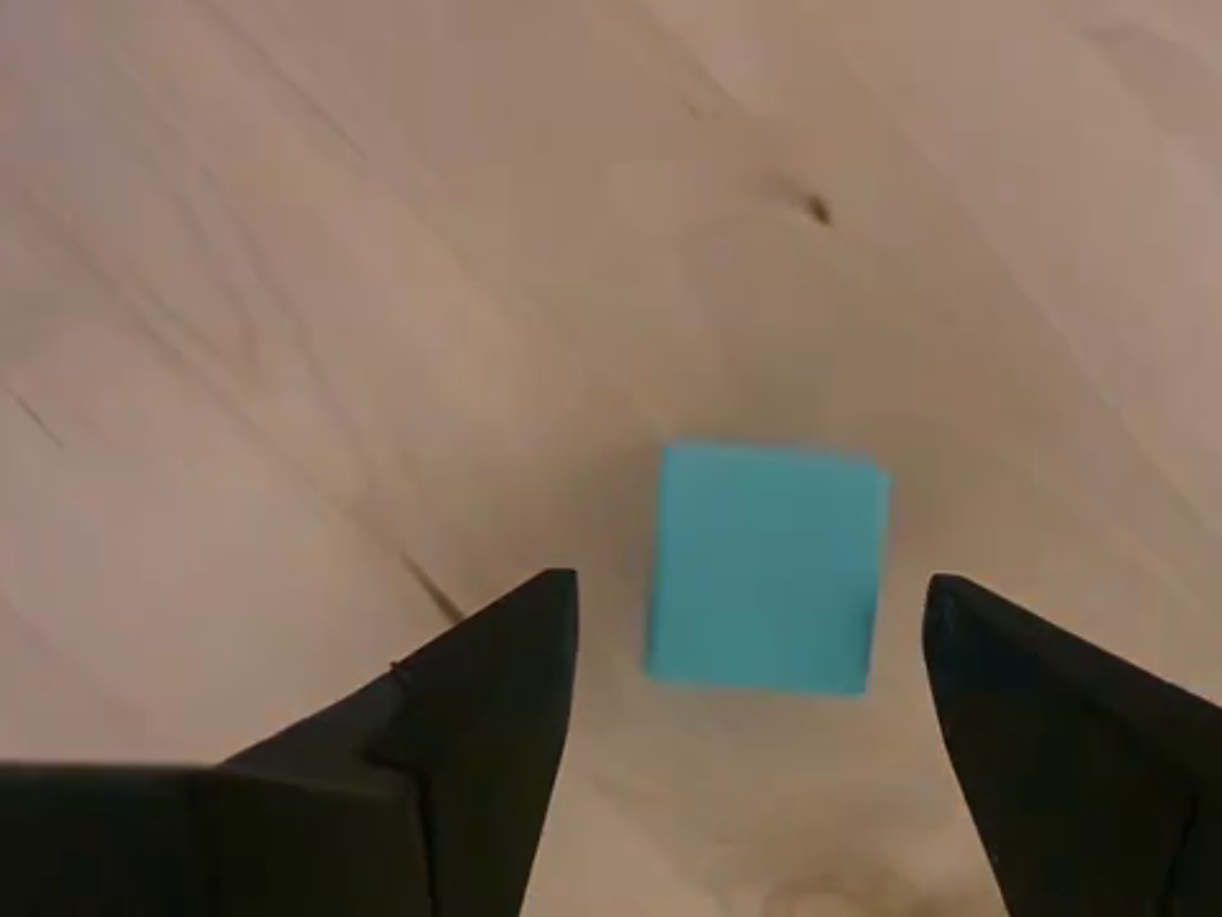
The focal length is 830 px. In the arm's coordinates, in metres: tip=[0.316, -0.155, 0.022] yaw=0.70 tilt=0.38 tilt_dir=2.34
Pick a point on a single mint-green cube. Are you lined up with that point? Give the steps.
Single mint-green cube: at (765, 566)
Where the gripper would land: (755, 608)
Gap right in the picture ≈ 0.002 m
Gap up in the picture ≈ 0.005 m
Picture right, in the arm's axes = (cos(yaw), sin(yaw)) = (cos(0.70), sin(0.70)) = (0.765, 0.644)
Picture up, in the arm's axes = (-sin(yaw), cos(yaw)) = (-0.644, 0.765)
Move = gap right × picture right + gap up × picture up = 0.002 × (0.765, 0.644) + 0.005 × (-0.644, 0.765) = (-0.002, 0.005) m
Target = tip + move = (0.316, -0.155) + (-0.002, 0.005) = (0.314, -0.150) m
Distance to move = √((-0.002)² + 0.005²) = 0.005 m
Lined up (within 0.02 m)? 0.005 < 0.02, so yes
